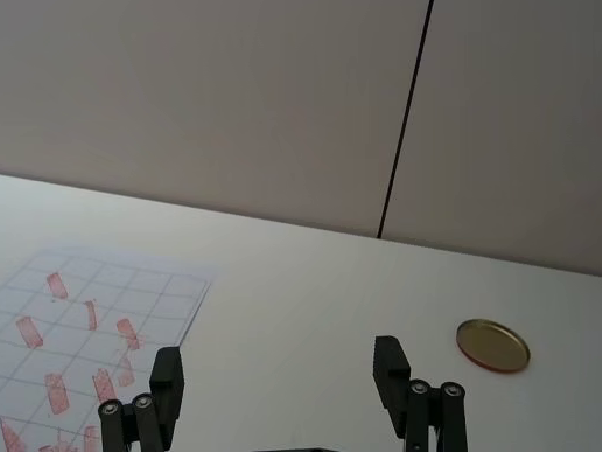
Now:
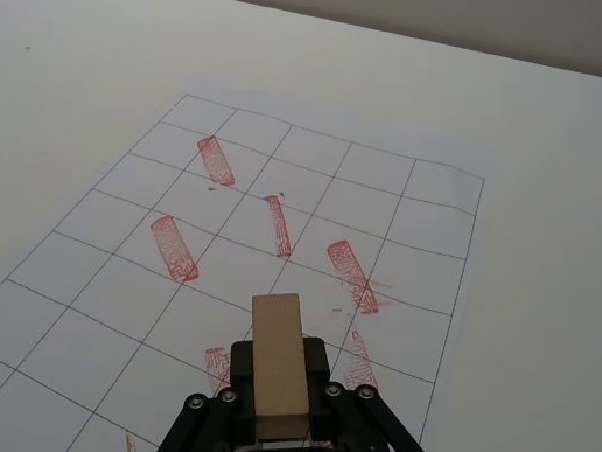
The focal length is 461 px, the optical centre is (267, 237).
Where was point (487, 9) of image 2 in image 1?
[214, 196]
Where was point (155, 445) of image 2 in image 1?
[15, 423]
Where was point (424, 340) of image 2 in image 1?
hidden
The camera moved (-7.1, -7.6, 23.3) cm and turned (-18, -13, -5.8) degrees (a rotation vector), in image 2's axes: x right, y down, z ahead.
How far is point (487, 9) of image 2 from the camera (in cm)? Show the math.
In image 1: (214, 196)
Lens distortion: small
With the camera's turn undone = (214, 196) rotated by (18, 13, 5.8) degrees = (332, 40)
Disparity in x = 332 - 487 = -155 px
Pixels from centre = 332 - 267 = 65 px
Depth = (focal length * move right - pixels from centre * move ahead) / disparity = (461 * (-7.1) - 65 * 23.3) / (-155) = (-3273.1 - 1514.5) / (-155) = -4787.6 / (-155) = 30.9 cm
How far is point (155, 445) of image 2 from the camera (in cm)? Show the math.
In image 1: (15, 423)
Lens distortion: small
With the camera's turn undone = (15, 423) rotated by (18, 13, 5.8) degrees = (141, 243)
Disparity in y = 243 - 445 = -202 px
Pixels from centre = 243 - 237 = 6 px
Depth = (focal length * move down - pixels from centre * move ahead) / disparity = (461 * (-7.6) - 6 * 23.3) / (-202) = (-3503.6 - 139.8) / (-202) = -3643.4 / (-202) = 18.0 cm
